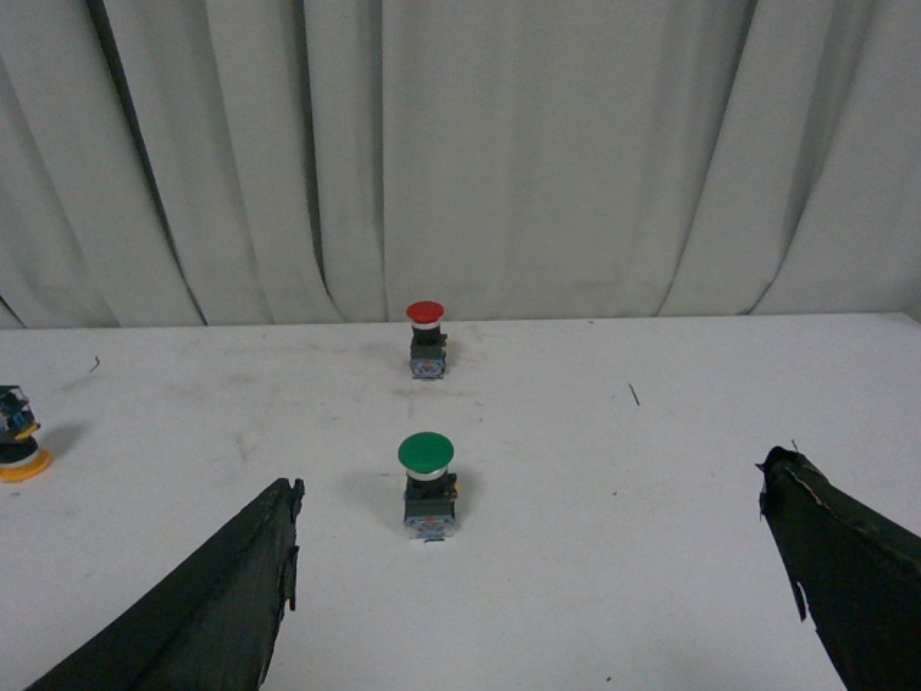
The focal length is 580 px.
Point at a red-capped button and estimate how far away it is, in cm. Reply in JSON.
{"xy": [423, 313], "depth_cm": 57.6}
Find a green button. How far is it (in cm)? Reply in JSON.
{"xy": [426, 452], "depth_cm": 39.4}
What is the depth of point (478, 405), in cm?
56.6
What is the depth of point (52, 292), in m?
0.702
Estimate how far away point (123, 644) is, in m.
0.065
